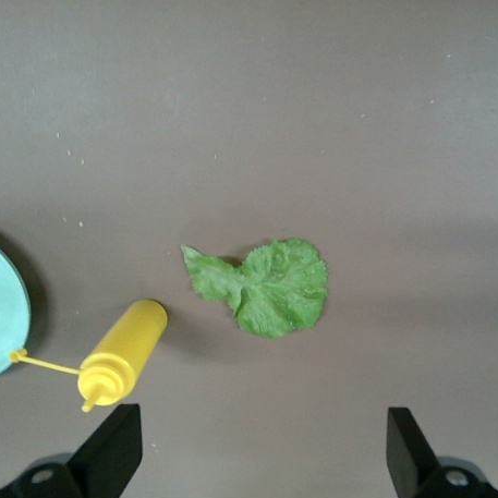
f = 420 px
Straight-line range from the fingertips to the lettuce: 312 mm.
